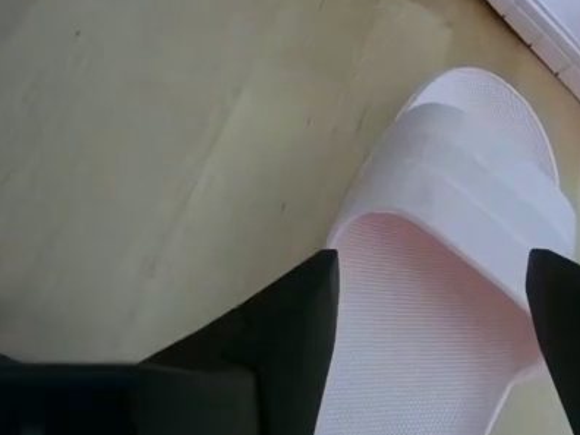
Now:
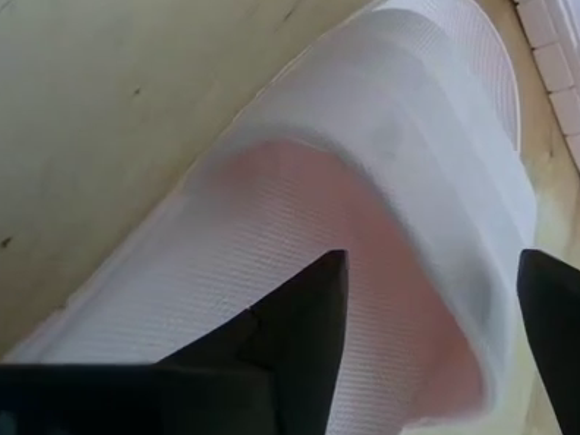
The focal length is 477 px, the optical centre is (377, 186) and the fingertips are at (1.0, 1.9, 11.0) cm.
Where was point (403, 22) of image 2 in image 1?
[427, 114]
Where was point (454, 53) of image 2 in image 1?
[470, 118]
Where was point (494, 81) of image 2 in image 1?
[513, 123]
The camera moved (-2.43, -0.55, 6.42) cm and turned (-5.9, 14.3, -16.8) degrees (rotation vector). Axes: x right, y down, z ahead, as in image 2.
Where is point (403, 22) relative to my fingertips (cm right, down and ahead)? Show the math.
Match in image 1: (427, 114)
Lens distortion: small
With the camera's turn undone = (427, 114) rotated by (5.9, -14.3, 16.8) degrees = (335, 64)
Shift in x = 335 − 403 = -68 px
Pixels from centre = 335 − 377 = -42 px
Depth = (focal length × move right − pixels from centre × move ahead) / shift = (477 × (-2.43) − (-42) × 6.42) / (-68) = (-1159.11 − (-269.64)) / (-68) = -889.47 / (-68) = 13.1 cm
Right of the camera = (x − centre x) × depth / focal length = (403 − 377) × 13.1 / 477 = 0.7 cm
Down from the camera = (y − centre y) × depth / focal length = (22 − 186) × 13.1 / 477 = -4.5 cm
Offset = (right, down, depth) − fingertips = (0.7, -4.5, 13.1) − (1.0, 1.9, 11.0) = (-0.3, -6.4, 2.1) cm
Is that point where the fingertips would close? no
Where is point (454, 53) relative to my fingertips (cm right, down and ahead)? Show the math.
Match in image 1: (470, 118)
Lens distortion: small
With the camera's turn undone = (470, 118) rotated by (5.9, -14.3, 16.8) degrees = (375, 82)
Shift in x = 375 − 454 = -79 px
Pixels from centre = 375 − 377 = -2 px
Depth = (focal length × move right − pixels from centre × move ahead) / shift = (477 × (-2.43) − (-2) × 6.42) / (-79) = (-1159.11 − (-12.84)) / (-79) = -1146.27 / (-79) = 14.5 cm
Right of the camera = (x − centre x) × depth / focal length = (454 − 377) × 14.5 / 477 = 2.3 cm
Down from the camera = (y − centre y) × depth / focal length = (53 − 186) × 14.5 / 477 = -4.0 cm
Offset = (right, down, depth) − fingertips = (2.3, -4.0, 14.5) − (1.0, 1.9, 11.0) = (1.3, -5.9, 3.5) cm
Is that point where the fingertips would close? no
